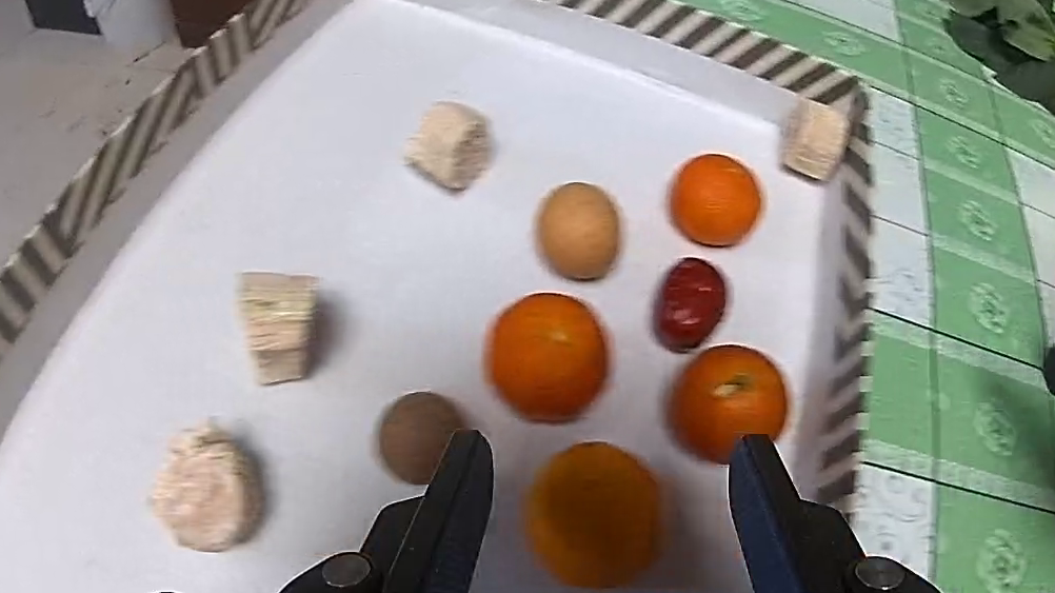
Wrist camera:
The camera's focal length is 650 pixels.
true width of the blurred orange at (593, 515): 3.1 centimetres
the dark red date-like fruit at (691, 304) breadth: 2.0 centimetres
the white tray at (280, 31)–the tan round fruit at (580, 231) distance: 14.5 centimetres
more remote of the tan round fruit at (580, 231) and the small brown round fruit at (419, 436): The tan round fruit
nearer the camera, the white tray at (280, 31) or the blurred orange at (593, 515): The blurred orange
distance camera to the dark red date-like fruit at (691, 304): 18.2 centimetres
